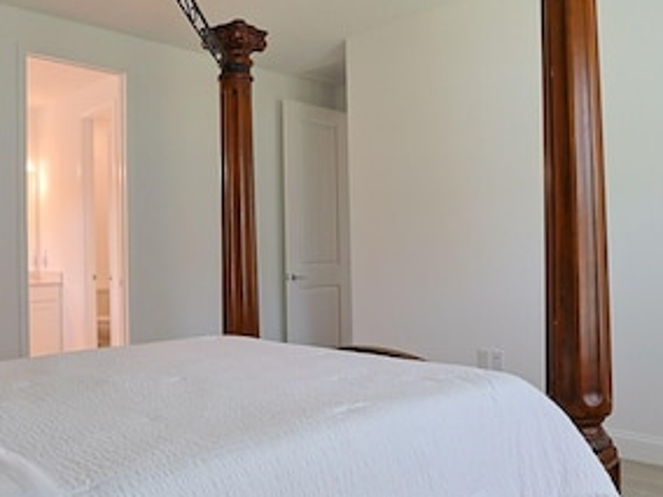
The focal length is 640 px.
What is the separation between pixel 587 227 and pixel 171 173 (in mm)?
3261

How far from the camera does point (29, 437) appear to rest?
130 centimetres

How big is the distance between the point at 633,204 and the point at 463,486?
238 cm

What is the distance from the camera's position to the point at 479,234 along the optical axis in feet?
13.0

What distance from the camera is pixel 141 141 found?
4.38m

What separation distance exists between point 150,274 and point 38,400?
9.24 feet

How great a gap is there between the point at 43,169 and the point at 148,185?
2068mm

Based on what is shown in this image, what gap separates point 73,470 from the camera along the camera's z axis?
109 centimetres

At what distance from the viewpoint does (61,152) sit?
5.52 meters

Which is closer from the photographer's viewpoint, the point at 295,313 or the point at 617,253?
the point at 617,253

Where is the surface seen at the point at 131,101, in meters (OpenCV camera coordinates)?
(-1.39, -1.02, 4.35)

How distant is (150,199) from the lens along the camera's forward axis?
4427mm

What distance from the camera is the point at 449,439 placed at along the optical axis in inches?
61.6

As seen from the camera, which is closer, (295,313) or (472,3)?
(472,3)

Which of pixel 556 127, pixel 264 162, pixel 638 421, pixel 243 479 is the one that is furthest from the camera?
pixel 264 162

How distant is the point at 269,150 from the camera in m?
5.21

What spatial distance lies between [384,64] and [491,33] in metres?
0.82

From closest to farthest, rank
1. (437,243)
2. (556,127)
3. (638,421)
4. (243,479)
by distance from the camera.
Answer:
(243,479), (556,127), (638,421), (437,243)

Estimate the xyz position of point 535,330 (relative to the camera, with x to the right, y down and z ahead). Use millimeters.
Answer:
(1154, 466, 3730)

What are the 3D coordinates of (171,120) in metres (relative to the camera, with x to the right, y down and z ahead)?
(-1.17, -0.93, 4.57)

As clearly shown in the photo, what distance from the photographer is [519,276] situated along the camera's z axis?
3.80 m

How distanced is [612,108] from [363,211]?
1770mm

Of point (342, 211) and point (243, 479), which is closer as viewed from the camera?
point (243, 479)
